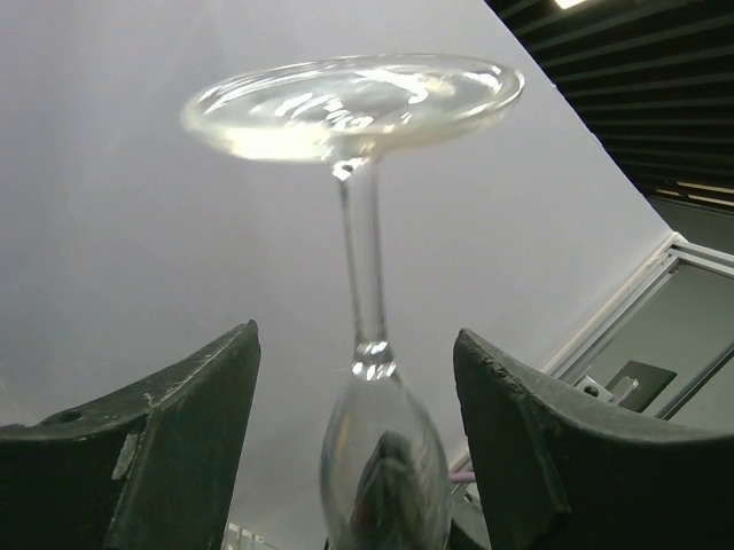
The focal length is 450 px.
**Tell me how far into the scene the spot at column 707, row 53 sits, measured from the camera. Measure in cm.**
232.3

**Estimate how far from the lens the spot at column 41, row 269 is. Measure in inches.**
25.6

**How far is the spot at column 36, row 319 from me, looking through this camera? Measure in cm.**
66.8

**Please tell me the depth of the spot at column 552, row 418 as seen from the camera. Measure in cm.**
7.5

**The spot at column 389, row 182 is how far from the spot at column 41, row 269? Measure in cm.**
52.4

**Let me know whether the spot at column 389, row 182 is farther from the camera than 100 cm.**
nope

